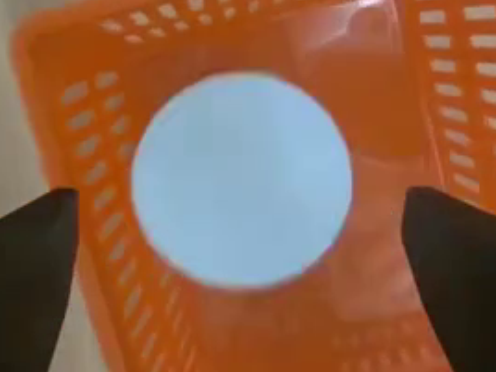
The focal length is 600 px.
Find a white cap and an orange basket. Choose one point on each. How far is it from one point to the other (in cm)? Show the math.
White cap: at (243, 161), depth ≈ 11.8 cm
Orange basket: at (382, 10), depth ≈ 17.9 cm
Difference in the image plane ≈ 6.2 cm
Depth difference = 17.9 − 11.8 = 6.1 cm
Distance = √(difference in the image plane² + depth difference²) = √(6.2² + 6.1²) = 8.7 cm
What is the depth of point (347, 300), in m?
0.193
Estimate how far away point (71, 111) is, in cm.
14.6
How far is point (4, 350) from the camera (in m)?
0.075
